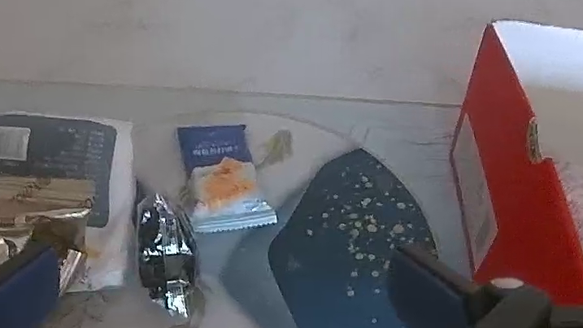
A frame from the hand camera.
If the robot picked up the blue-and-orange packet @ (224, 178), which horizontal direction would it need to carry it to reach the dark label?
Options: right | left
left
is the red box @ (509, 182) down or up from the small black foil wrapper in the photo? one word answer
Options: down | up
up
Is the small black foil wrapper too wide for fingers limited to a 7 cm opening?
Options: No | Yes
No
The gold foil packet @ (13, 223) needs to end up where the dark label @ (37, 154) is; how far left/right, up/down and forward/back should it go by the camera's axes?
Options: right 0.0 cm, up 3.1 cm, forward 4.3 cm | right 0.0 cm, down 3.1 cm, forward 4.3 cm
right 0.0 cm, up 3.1 cm, forward 4.3 cm
With the gold foil packet @ (13, 223) as the reference, is the small black foil wrapper to its left or right in the image?
Options: left | right
right
Which horizontal direction does the red box @ (509, 182) take toward the small black foil wrapper in this image, right or left?
Options: right | left
left
